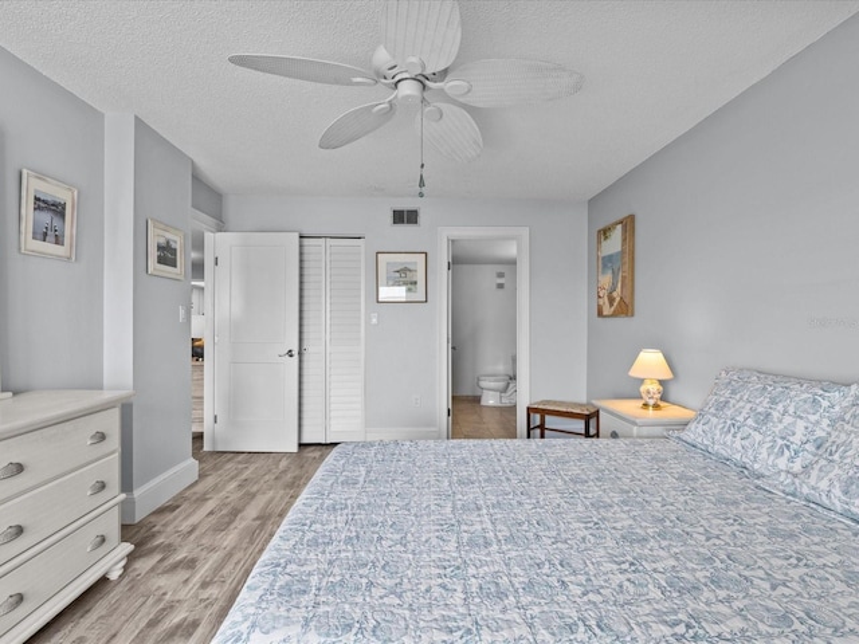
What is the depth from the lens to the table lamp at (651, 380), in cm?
288.5
